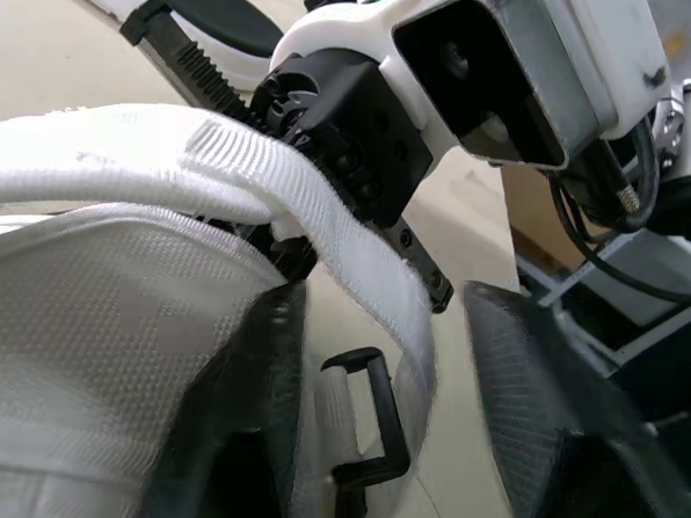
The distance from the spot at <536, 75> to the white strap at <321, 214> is 46 millimetres.
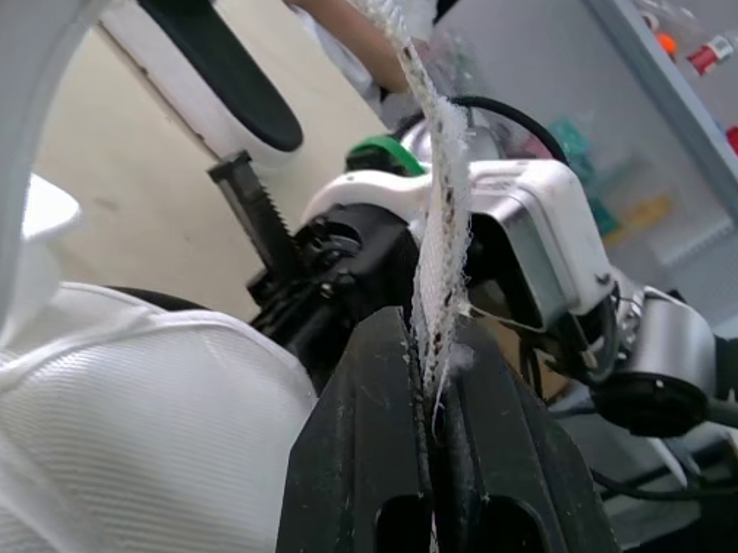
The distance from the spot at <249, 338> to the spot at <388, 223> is 68 millimetres.
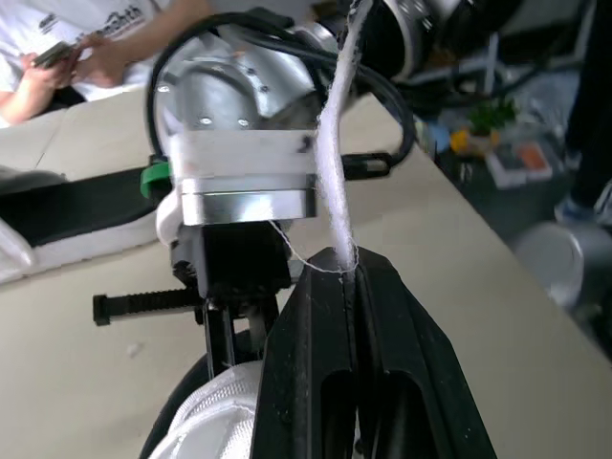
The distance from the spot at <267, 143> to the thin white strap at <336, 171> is 43 millimetres.
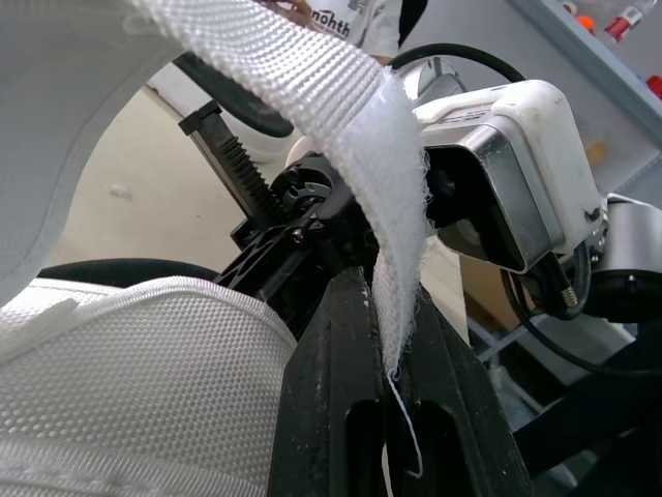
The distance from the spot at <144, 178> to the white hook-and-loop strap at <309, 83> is 177 millimetres.
